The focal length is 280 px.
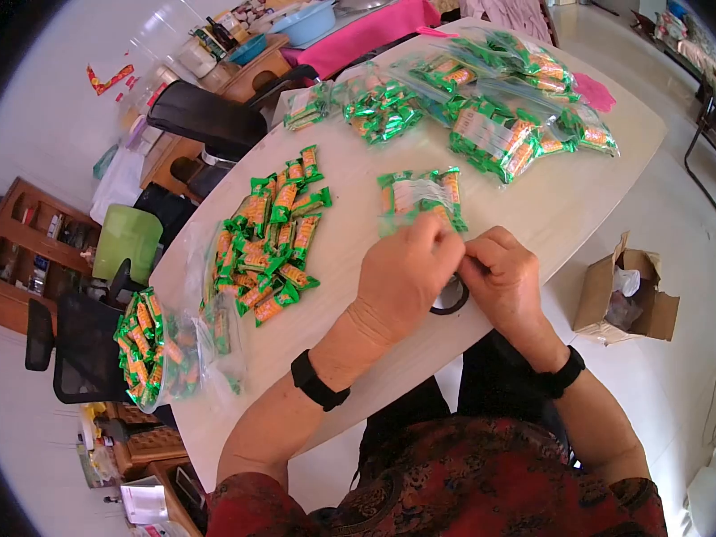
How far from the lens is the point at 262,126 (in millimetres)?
898

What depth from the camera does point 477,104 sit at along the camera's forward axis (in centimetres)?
28.7

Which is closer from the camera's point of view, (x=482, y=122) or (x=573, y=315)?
(x=482, y=122)

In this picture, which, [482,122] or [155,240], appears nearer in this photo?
[482,122]

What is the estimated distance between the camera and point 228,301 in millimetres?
415

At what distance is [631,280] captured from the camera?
445mm

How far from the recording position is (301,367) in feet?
0.804

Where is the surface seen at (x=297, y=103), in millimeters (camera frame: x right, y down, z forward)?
(-129, -341, 484)

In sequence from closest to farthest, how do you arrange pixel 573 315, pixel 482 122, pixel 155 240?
pixel 482 122
pixel 573 315
pixel 155 240

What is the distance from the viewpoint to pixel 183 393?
0.390 metres

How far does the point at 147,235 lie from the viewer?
1216mm

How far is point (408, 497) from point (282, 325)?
282mm

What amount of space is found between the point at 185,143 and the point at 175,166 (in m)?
0.116

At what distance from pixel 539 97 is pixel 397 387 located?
43.3cm

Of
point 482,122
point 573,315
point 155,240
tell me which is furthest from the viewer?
point 155,240

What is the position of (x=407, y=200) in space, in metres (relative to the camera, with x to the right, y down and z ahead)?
(0.058, -0.081, 0.317)

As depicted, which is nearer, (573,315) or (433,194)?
(433,194)

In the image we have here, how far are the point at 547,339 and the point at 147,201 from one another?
185.2 cm

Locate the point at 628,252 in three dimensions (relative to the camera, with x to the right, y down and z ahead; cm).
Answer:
(76.8, -6.2, 49.3)

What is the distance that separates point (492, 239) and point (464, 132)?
0.564 ft

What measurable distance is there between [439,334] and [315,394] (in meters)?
0.151

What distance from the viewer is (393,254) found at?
0.750 ft

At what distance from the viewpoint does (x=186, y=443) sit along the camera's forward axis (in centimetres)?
39.6
